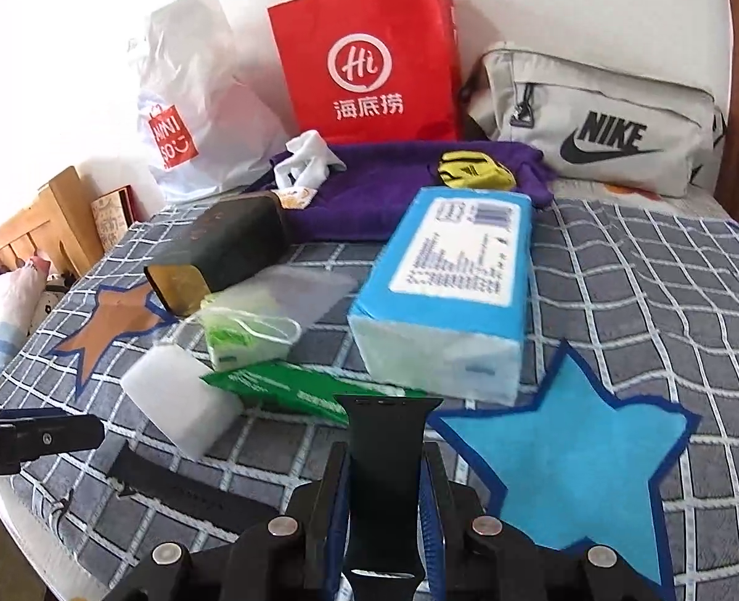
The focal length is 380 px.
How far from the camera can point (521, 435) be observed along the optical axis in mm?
177

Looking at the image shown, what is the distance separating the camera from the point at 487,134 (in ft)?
1.57

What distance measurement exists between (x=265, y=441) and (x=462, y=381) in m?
0.12

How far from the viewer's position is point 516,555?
57 millimetres

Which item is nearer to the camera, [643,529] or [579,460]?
[643,529]

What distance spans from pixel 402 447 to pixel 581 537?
10.7cm

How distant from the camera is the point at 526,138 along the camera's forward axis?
421 millimetres

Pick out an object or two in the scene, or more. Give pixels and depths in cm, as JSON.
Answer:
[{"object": "black watch strap", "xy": [384, 487], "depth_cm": 9.9}, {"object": "blue star", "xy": [567, 460], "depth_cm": 15.9}]

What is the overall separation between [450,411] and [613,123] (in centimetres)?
41.4

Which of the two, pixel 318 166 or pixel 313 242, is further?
pixel 318 166

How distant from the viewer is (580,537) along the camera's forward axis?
125 mm

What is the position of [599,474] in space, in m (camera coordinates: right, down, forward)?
(0.113, 0.081, 0.147)

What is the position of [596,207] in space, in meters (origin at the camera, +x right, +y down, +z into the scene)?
(0.243, -0.110, 0.353)

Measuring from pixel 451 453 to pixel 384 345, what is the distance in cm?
6.6

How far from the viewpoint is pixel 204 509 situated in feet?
0.57

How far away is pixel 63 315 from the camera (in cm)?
37.6

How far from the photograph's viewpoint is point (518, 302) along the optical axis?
180mm

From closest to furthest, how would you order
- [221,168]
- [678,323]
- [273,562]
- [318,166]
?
[273,562] < [678,323] < [318,166] < [221,168]
